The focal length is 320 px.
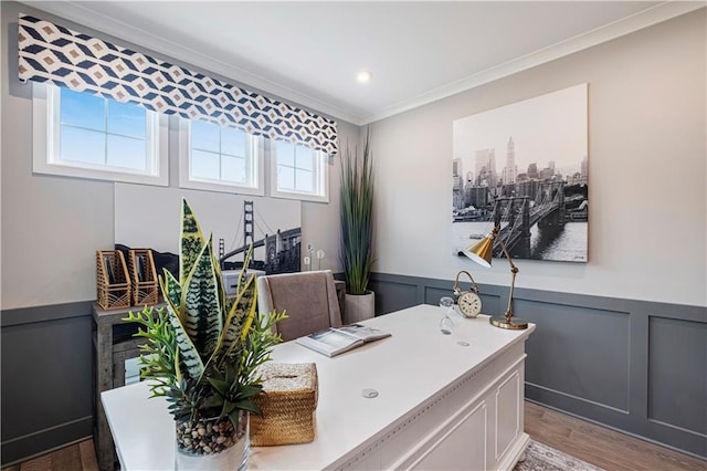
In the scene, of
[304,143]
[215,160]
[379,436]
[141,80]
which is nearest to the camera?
[379,436]

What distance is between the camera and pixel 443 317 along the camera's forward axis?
6.09ft

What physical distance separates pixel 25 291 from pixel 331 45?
243cm

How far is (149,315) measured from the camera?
649 millimetres

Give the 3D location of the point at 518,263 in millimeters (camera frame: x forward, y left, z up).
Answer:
(2543, -1302, -222)

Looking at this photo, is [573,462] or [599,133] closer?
[573,462]

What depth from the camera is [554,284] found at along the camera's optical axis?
2.37 metres

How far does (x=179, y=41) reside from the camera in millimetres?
2268

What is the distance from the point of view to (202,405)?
63cm

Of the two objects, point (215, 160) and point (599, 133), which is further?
point (215, 160)

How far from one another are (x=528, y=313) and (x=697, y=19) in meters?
2.05

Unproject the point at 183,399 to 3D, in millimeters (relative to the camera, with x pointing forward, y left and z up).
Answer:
(633, 333, -322)

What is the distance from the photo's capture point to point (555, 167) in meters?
2.33

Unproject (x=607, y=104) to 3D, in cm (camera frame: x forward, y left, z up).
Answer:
(216, -169, 87)

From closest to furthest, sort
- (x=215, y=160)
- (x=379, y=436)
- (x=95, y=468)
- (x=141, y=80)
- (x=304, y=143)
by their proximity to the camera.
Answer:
(x=379, y=436) → (x=95, y=468) → (x=141, y=80) → (x=215, y=160) → (x=304, y=143)

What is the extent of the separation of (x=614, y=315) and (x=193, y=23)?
3.33m

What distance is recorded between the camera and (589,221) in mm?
2209

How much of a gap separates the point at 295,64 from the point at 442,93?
1356 millimetres

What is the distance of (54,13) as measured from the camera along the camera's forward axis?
1896 millimetres

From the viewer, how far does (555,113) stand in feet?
7.71

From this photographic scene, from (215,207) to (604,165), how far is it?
111 inches

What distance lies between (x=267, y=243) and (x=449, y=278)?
1.68 meters

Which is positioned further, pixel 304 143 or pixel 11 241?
pixel 304 143
